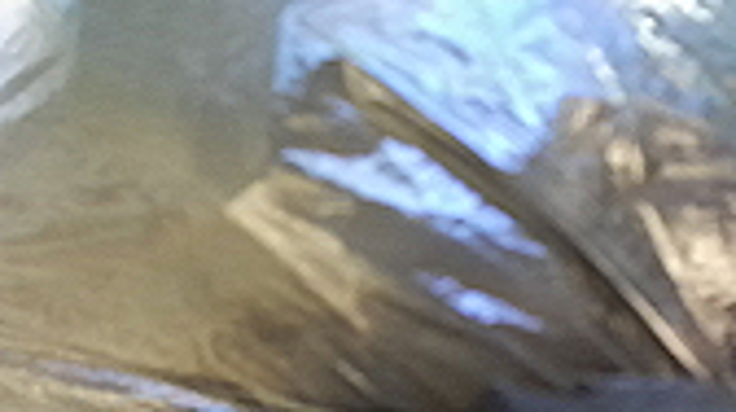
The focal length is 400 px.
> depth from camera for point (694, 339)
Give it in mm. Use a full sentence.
From the lens, point (694, 339) is about 237 mm away.
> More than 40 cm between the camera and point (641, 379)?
no
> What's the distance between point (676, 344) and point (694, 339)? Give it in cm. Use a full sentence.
In the real scene, point (676, 344) and point (694, 339) are separated by 1 cm, point to point.
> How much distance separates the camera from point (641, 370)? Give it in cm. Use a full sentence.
The camera sees point (641, 370) at a depth of 24 cm.
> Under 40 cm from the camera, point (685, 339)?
yes
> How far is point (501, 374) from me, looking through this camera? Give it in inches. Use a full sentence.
Along the camera's viewing axis, point (501, 374) is 9 in out.
